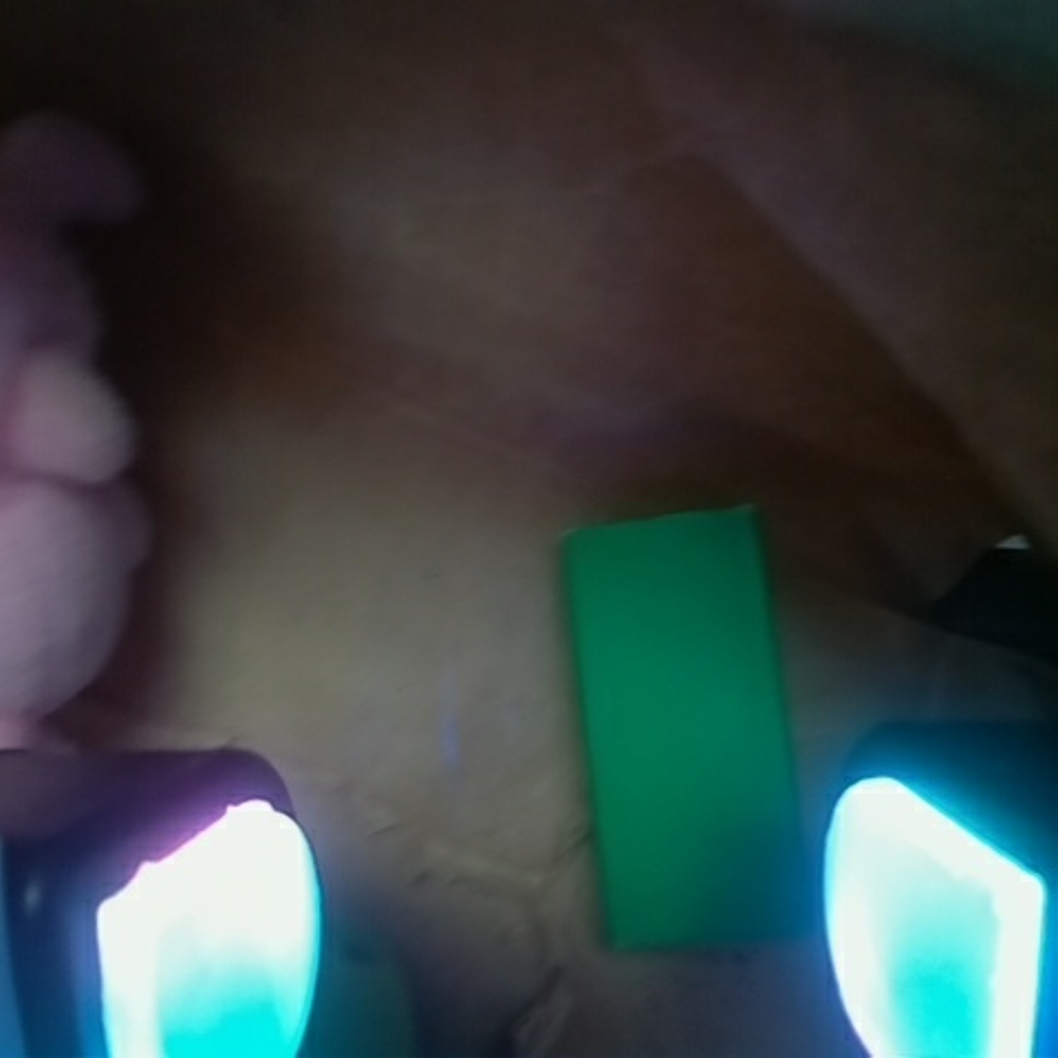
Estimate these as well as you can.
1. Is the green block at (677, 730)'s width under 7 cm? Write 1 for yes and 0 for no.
1
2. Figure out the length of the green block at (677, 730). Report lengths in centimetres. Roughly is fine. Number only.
6
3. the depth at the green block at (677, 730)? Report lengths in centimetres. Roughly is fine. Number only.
10
